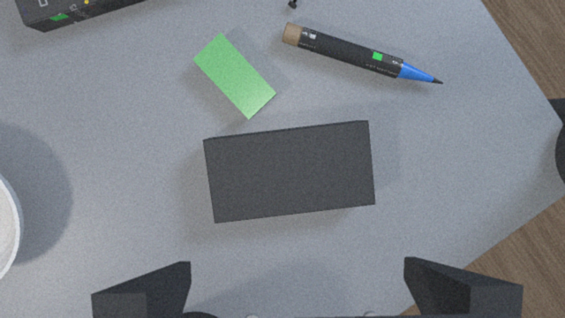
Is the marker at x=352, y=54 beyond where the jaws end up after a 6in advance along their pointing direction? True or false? False.
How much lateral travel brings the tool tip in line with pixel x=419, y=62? About 10.6cm to the right, I think.
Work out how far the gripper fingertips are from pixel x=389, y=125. Approximately 17.1cm.
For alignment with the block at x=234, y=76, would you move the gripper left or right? The block at x=234, y=76? left.
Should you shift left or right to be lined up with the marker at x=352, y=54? Right, as far as I can tell.
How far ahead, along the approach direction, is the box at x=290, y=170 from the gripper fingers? About 10.5cm.
